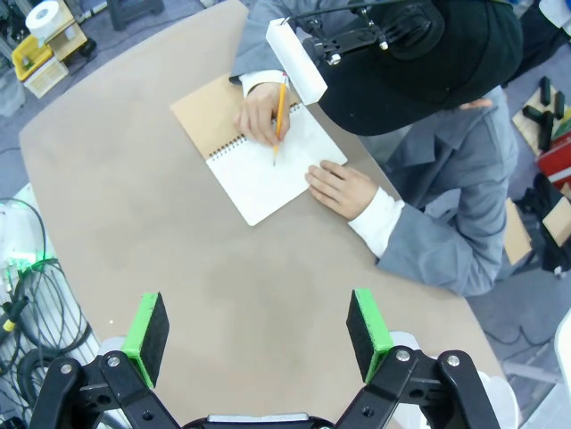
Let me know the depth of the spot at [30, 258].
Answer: Roughly 596 mm from the viewpoint.
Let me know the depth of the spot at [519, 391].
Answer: Roughly 1364 mm from the viewpoint.
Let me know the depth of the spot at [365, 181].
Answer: Roughly 508 mm from the viewpoint.
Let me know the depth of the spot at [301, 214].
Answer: Roughly 545 mm from the viewpoint.
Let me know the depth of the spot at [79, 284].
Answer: Roughly 497 mm from the viewpoint.
